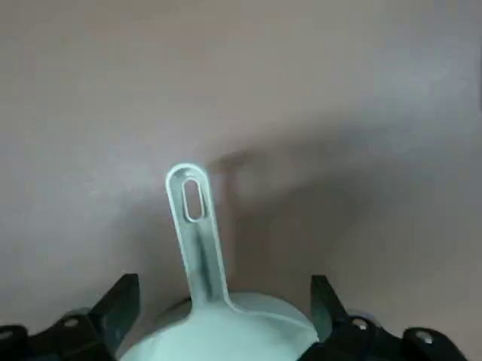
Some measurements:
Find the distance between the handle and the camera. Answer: 22.7 cm
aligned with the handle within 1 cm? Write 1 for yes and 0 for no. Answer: 0
